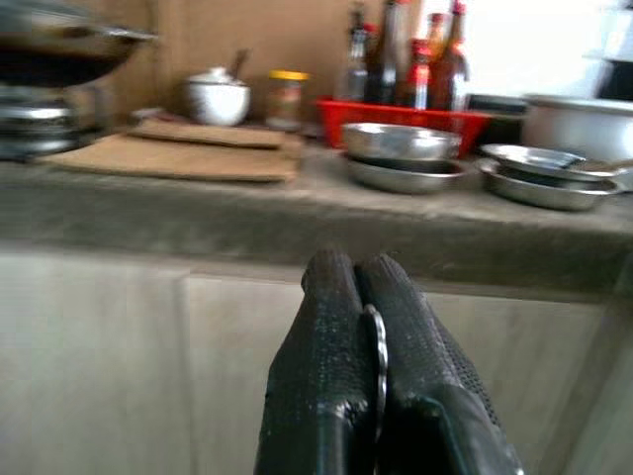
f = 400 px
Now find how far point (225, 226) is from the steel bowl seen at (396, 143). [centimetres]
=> Approx. 20.4 centimetres
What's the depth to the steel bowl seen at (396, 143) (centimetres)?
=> Approx. 44.0 centimetres
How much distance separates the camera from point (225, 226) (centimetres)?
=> Approx. 39.6 centimetres
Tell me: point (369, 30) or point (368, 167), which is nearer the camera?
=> Point (368, 167)
